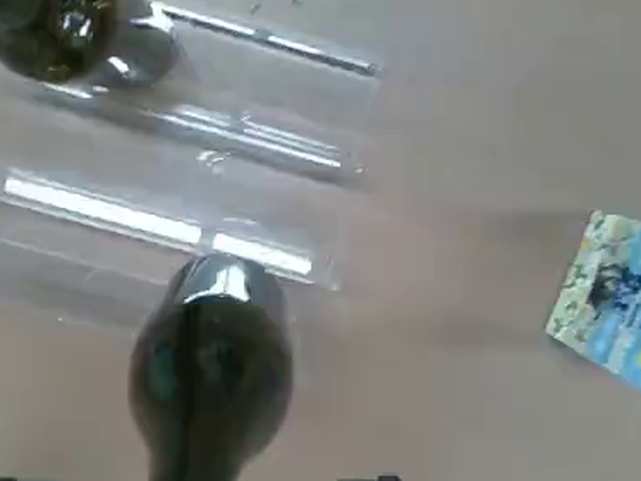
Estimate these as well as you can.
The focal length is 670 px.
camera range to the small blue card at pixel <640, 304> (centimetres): 54.0
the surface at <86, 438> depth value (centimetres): 61.5
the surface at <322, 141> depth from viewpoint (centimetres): 59.1
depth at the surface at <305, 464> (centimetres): 64.1
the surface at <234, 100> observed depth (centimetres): 57.8
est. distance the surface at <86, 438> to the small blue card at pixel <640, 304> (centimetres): 49.8
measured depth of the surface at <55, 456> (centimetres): 61.5
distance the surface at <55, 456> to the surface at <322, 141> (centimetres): 39.5
